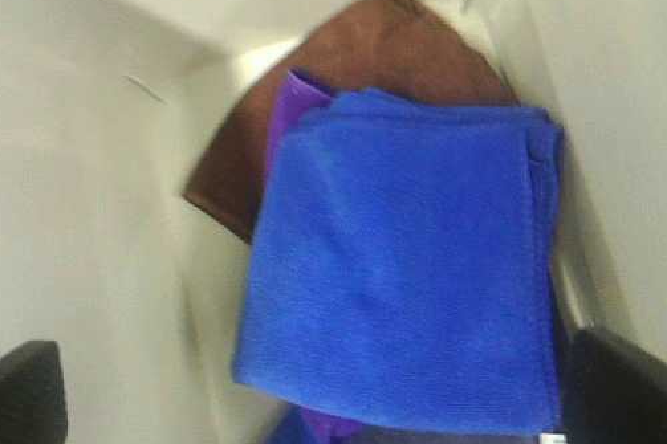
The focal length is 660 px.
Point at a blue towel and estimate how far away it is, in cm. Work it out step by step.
Position in the image: (398, 306)
Edges: (392, 425), (428, 107)
Size in pixels = √((428 − 392)² + (425 − 107)²) = 320 px
Real size ≈ 16.3 cm
Distance from the camera = focal length × real size / size in pixels = 660 × 16.3 / 320 = 33.6 cm
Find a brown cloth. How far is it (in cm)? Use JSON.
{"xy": [386, 43], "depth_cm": 38.7}
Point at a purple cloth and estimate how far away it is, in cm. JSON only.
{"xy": [301, 94], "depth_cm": 38.3}
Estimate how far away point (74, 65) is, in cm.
37.3
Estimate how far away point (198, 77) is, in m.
0.430
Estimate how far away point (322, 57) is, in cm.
39.8
